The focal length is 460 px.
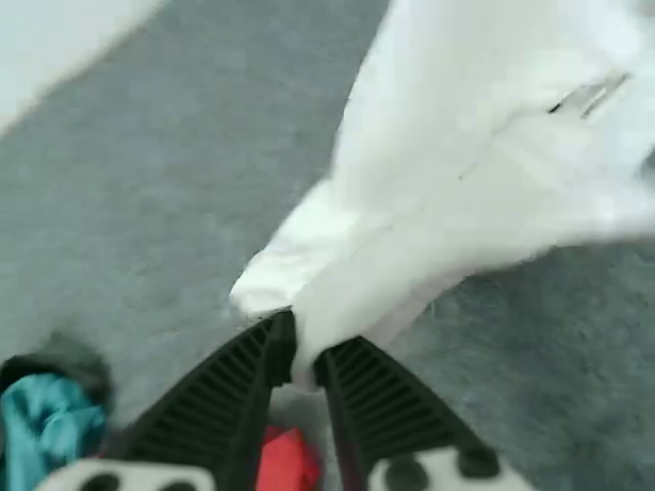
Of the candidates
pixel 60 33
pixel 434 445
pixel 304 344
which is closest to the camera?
pixel 434 445

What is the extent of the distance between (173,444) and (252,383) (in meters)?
0.022

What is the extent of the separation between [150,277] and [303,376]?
0.719 feet

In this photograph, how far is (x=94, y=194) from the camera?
0.330 meters

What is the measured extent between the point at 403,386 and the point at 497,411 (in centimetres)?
19.2

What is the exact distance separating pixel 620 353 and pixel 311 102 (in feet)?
0.752

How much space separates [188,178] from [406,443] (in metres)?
0.265

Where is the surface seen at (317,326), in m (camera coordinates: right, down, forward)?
(0.000, 0.023, 0.126)

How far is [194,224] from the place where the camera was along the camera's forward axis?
31.0 cm

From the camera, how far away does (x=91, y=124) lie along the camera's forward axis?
0.333m

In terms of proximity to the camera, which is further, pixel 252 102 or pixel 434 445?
pixel 252 102

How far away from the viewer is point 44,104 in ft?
1.125

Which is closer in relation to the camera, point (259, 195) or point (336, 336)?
point (336, 336)

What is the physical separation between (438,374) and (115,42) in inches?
12.52

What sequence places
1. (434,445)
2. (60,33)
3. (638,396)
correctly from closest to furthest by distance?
(434,445), (638,396), (60,33)

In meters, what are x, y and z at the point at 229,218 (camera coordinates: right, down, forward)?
(-0.058, -0.015, 0.304)

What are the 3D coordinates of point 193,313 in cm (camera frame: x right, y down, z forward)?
(-8.1, 4.7, 30.4)

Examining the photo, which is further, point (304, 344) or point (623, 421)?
point (623, 421)

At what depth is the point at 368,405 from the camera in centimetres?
9.3

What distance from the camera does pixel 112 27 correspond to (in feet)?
1.135

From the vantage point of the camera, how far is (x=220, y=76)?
1.021 feet

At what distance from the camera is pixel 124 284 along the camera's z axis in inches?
12.51

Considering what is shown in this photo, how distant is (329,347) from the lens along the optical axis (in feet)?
0.394
